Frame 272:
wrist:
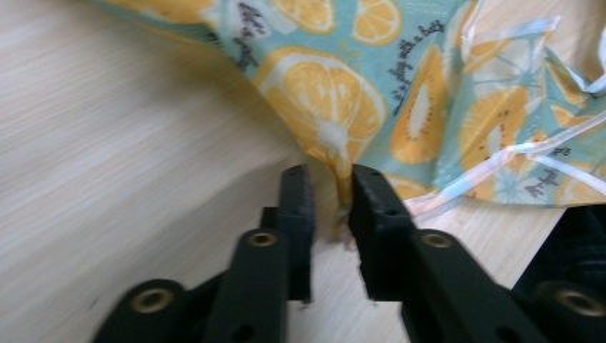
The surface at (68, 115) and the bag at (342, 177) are 9.8 cm apart.
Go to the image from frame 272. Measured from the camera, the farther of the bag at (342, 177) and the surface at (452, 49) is the surface at (452, 49).
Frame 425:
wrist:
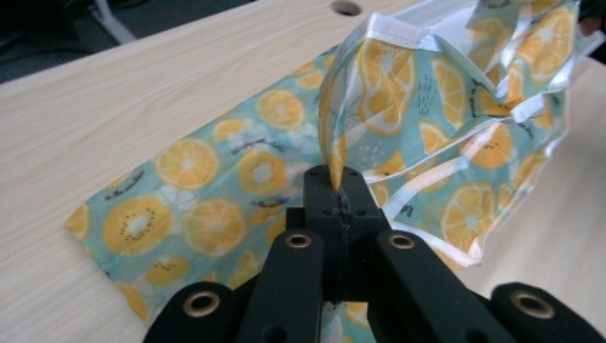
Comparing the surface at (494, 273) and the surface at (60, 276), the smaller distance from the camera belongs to the surface at (60, 276).
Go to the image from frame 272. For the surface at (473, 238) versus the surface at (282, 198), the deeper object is the surface at (473, 238).
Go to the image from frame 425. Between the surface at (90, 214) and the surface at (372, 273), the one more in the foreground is the surface at (372, 273).
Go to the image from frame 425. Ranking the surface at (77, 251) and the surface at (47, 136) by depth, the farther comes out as the surface at (47, 136).
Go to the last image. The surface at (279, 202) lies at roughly 26.2 cm from the camera.
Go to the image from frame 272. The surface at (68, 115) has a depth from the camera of 10.8 cm.
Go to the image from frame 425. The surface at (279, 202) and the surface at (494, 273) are 19.5 cm apart.
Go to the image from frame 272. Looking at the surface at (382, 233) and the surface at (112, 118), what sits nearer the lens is the surface at (382, 233).
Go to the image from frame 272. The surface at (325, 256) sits 12.3 cm from the camera.
